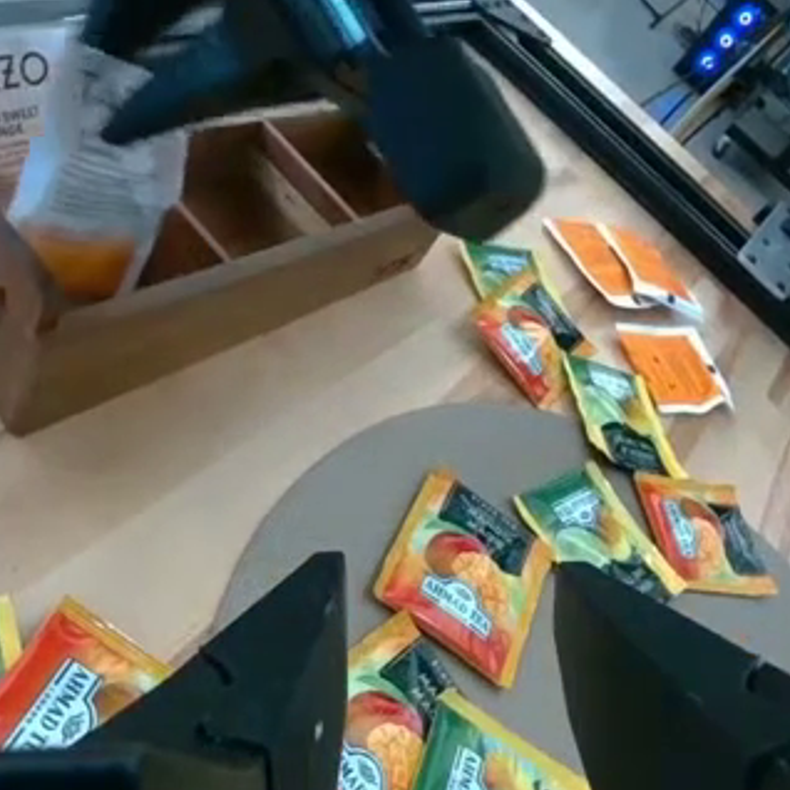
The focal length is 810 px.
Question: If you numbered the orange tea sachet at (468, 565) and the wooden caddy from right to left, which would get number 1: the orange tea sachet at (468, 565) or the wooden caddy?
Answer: The orange tea sachet

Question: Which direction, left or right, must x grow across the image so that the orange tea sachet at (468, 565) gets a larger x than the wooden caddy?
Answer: Right

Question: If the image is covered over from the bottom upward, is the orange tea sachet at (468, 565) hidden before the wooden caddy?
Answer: Yes

